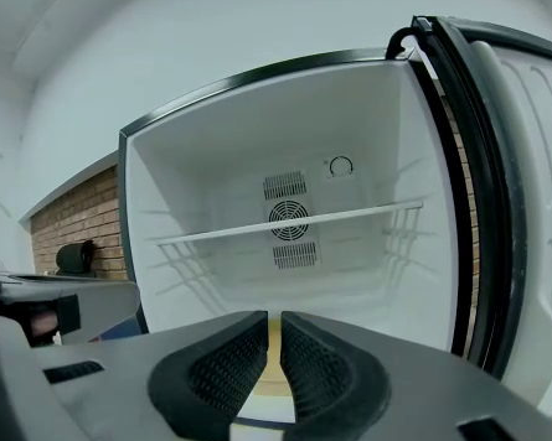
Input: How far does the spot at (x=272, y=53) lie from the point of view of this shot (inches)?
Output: 18.4 inches
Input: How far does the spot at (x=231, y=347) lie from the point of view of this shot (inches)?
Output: 2.8 inches
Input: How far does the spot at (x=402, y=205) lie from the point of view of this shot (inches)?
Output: 8.0 inches
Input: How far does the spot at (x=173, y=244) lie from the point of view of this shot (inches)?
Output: 11.7 inches
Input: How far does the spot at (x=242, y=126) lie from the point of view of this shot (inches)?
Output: 10.5 inches
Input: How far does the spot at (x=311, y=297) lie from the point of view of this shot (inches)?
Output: 15.7 inches
